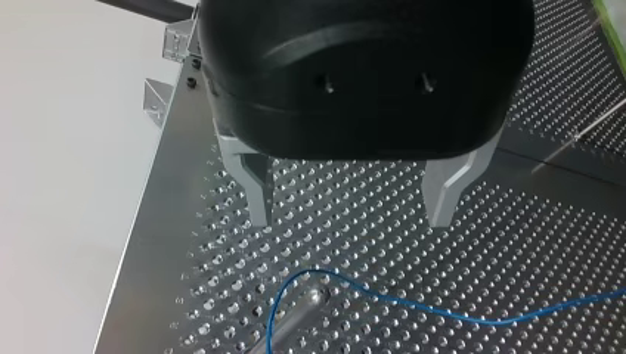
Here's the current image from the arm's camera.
The estimated distance from point (155, 191) to the plain metal post at (298, 313) is 8 inches.
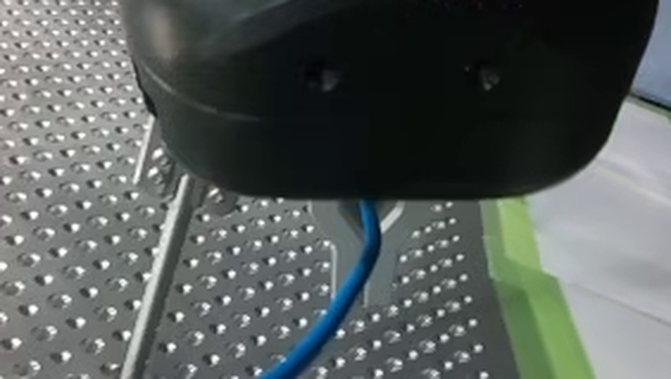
The estimated distance from point (210, 275) to the plain post at (155, 299) is 4 inches.
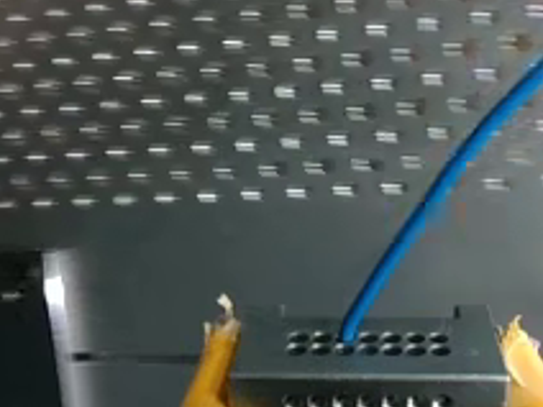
The estimated distance from point (152, 339) to point (47, 60) is 5 inches.
